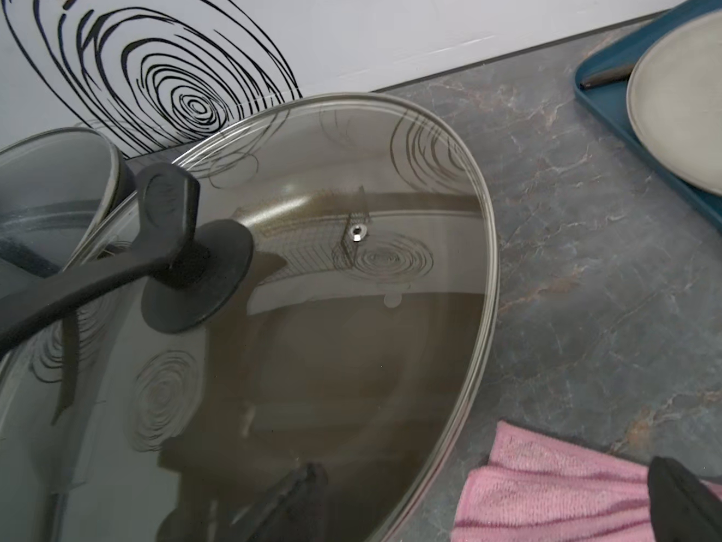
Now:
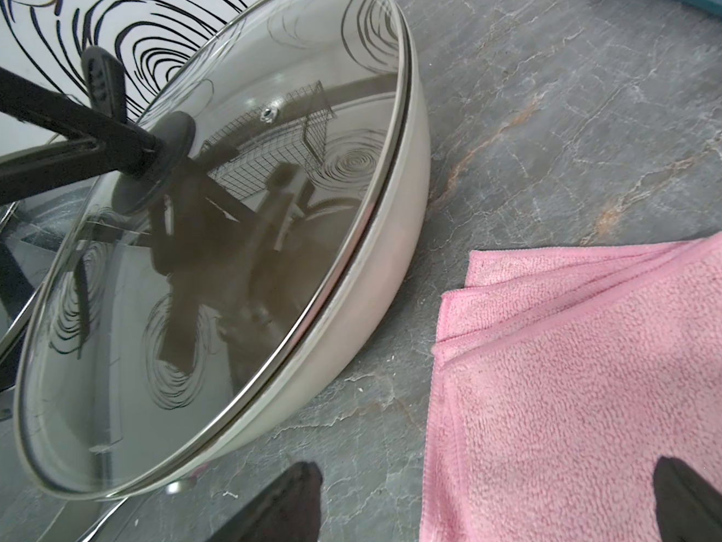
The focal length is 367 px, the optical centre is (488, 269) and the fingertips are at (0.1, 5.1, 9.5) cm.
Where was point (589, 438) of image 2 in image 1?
out of view
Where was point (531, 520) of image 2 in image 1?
out of view
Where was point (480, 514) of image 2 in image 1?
out of view
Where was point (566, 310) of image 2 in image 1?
[600, 537]
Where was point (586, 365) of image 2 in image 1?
out of view
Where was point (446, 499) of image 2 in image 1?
out of view
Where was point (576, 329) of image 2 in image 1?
out of view
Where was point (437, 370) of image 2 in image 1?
out of view
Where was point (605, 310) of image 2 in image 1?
out of view
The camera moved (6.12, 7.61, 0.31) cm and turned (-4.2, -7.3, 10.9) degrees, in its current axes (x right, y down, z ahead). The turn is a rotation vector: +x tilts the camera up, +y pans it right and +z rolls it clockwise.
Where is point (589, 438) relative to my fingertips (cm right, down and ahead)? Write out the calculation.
Same point in image 1: out of view, so can't triangulate
Depth ≈ 15.6 cm
Right of the camera ≈ 4.3 cm
Down from the camera ≈ 6.7 cm
From the fingertips = (right, down, depth) - fingertips = (4.3, 6.7, 15.6) - (0.1, 5.1, 9.5) = (4.2, 1.6, 6.1) cm
Between the fingers? no
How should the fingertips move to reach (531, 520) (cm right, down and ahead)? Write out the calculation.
Same point in image 1: out of view, so can't triangulate
Depth ≈ 15.2 cm
Right of the camera ≈ 1.8 cm
Down from the camera ≈ 9.7 cm
From the fingertips = (right, down, depth) - fingertips = (1.8, 9.7, 15.2) - (0.1, 5.1, 9.5) = (1.7, 4.6, 5.7) cm
Between the fingers? no
